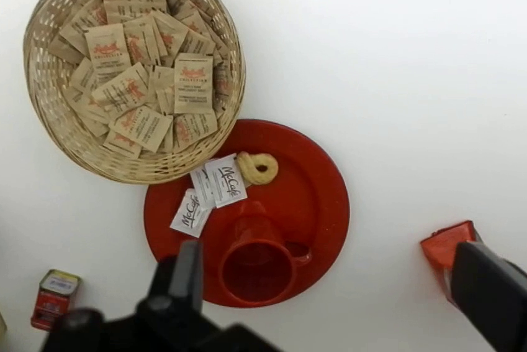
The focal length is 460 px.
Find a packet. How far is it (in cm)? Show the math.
Position in the image: (193, 66)
Edges: (193, 55), (193, 113)
Span in pixels = 113 - 55 = 58 px
Physical span ≈ 6.1 cm
Distance = focal length × physical span / span in pixels = 460 × 6.1 / 58 = 48.4 cm
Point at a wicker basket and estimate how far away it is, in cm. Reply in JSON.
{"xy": [154, 168], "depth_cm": 51.3}
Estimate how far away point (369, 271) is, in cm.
63.2
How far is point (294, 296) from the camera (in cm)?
64.9
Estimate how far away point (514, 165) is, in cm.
57.2
